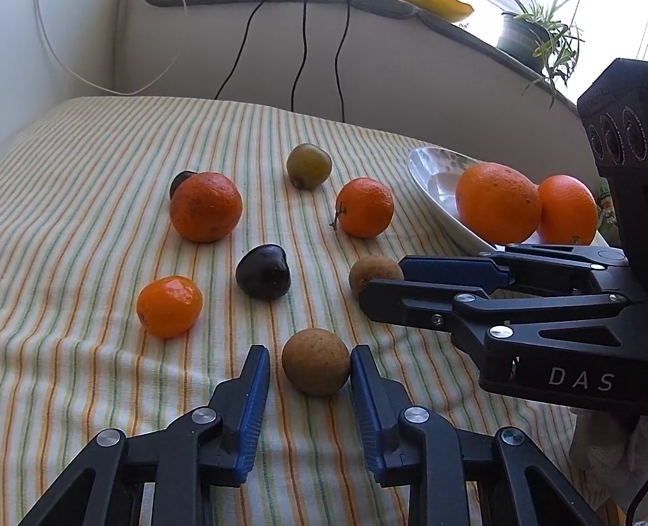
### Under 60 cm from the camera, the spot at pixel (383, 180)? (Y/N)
Y

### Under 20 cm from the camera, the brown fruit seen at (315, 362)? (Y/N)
Y

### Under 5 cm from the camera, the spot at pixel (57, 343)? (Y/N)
N

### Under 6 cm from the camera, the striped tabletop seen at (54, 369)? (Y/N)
N

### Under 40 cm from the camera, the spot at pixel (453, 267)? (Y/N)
Y

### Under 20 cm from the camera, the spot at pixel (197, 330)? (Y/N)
Y

